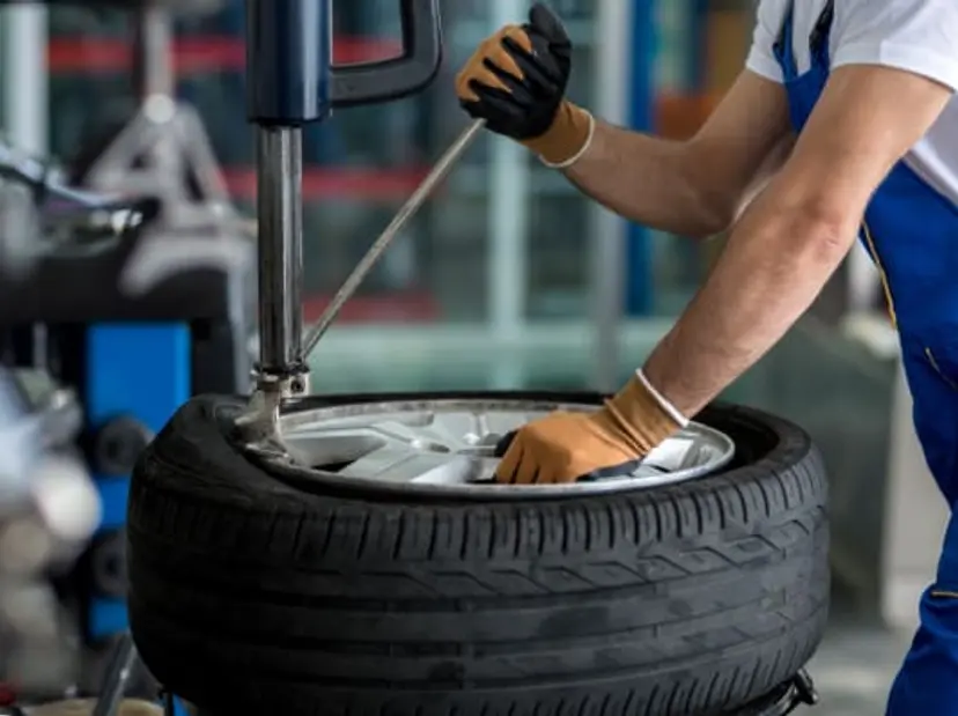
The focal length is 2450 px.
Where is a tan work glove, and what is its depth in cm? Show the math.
Pixel: (590, 438)
Endpoints: (495, 473), (676, 411)
Apparent size = √((676 - 495)² + (473 - 411)²) = 191 px
Physical size ≈ 18.0 cm
Distance = focal length · physical size / apparent size = 2450 · 18.0 / 191 = 230.9 cm
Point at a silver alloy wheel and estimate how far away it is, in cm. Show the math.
Pixel: (465, 448)
Endpoints: (285, 441), (729, 458)
Apparent size = √((729 - 285)² + (458 - 441)²) = 444 px
Physical size ≈ 44.6 cm
Distance = focal length · physical size / apparent size = 2450 · 44.6 / 444 = 246.1 cm
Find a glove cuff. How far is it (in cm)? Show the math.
Pixel: (643, 414)
Endpoints: (620, 390), (667, 437)
Apparent size = √((667 - 620)² + (437 - 390)²) = 66 px
Physical size ≈ 6.3 cm
Distance = focal length · physical size / apparent size = 2450 · 6.3 / 66 = 233.9 cm
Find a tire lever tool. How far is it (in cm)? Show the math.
Pixel: (393, 230)
Endpoints: (303, 351), (479, 119)
Apparent size = √((479 - 303)² + (351 - 119)²) = 291 px
Physical size ≈ 28.7 cm
Distance = focal length · physical size / apparent size = 2450 · 28.7 / 291 = 241.6 cm
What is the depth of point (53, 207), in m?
3.682
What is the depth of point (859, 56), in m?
2.341
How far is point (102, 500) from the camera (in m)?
3.399
